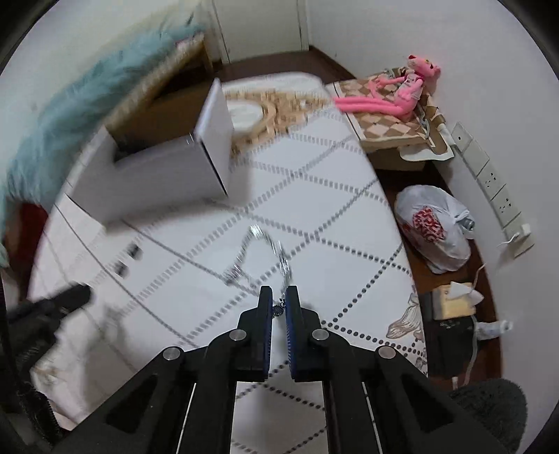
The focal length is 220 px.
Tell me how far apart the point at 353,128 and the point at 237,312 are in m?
0.642

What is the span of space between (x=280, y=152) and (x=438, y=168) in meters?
0.739

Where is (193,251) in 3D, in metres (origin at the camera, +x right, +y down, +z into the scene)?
(-0.072, 0.012, 0.172)

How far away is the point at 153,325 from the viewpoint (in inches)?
5.70

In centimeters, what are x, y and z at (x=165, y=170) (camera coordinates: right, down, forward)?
(-9.3, -5.5, 15.5)

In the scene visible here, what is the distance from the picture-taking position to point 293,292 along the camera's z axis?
114 millimetres

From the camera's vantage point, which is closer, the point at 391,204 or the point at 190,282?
the point at 190,282

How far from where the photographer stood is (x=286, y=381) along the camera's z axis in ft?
0.390

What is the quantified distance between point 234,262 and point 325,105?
0.791 ft

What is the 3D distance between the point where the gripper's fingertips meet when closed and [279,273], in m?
0.028

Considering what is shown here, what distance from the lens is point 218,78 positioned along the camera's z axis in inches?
57.39

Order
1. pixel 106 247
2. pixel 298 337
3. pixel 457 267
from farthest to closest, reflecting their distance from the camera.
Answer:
1. pixel 457 267
2. pixel 106 247
3. pixel 298 337

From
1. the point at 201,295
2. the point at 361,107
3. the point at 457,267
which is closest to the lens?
the point at 201,295

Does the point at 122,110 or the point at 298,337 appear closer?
the point at 298,337

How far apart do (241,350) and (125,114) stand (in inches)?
32.02

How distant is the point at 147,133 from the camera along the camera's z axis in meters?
0.227

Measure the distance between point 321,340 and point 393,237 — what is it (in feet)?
0.385

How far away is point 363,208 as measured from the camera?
172mm

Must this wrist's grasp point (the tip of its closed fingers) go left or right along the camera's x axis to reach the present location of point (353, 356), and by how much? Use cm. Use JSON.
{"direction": "right", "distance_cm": 2.6}

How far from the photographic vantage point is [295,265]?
15.6 centimetres

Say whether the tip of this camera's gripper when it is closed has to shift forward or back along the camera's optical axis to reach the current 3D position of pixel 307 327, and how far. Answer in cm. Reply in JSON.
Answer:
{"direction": "back", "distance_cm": 4.3}

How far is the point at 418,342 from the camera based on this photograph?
11.6cm

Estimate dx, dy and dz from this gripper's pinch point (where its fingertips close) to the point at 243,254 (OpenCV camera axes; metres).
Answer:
(-0.028, -0.023, 0.036)

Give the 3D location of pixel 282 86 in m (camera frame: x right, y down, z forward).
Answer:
(0.007, -0.254, 0.299)

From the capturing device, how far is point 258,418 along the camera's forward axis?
0.350 feet

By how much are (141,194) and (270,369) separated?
18.7 cm

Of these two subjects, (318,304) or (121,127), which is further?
(121,127)
